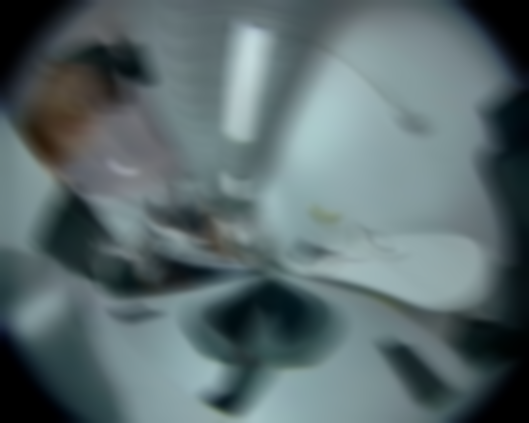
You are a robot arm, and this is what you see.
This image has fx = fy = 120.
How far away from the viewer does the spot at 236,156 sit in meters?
2.42
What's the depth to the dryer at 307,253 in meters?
0.96
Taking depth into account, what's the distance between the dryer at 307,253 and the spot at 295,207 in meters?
0.97
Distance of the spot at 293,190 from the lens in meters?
1.76
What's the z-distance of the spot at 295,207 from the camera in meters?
1.83
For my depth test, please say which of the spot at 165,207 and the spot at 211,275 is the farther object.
spot at 165,207
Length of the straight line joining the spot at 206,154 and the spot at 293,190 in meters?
1.69
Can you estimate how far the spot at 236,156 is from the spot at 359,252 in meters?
2.53
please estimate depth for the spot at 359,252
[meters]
0.63
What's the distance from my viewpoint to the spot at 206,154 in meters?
2.05
